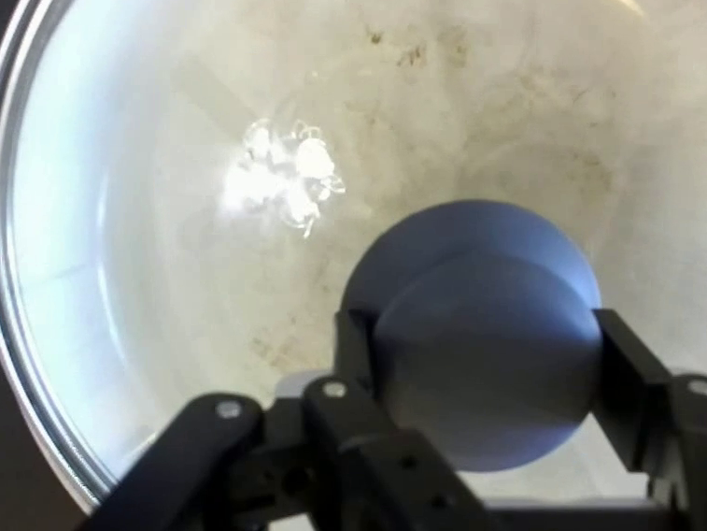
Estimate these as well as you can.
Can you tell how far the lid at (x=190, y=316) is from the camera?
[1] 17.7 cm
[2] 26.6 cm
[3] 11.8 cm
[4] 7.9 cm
2

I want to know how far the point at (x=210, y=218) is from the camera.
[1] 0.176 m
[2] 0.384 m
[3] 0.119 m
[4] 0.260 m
4

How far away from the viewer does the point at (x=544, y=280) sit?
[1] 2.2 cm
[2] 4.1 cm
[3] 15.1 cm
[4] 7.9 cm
3

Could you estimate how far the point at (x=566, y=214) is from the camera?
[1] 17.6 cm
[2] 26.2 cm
2

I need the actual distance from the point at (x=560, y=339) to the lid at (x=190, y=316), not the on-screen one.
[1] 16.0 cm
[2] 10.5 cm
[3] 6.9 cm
1

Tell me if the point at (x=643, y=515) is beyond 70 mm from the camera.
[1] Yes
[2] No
1

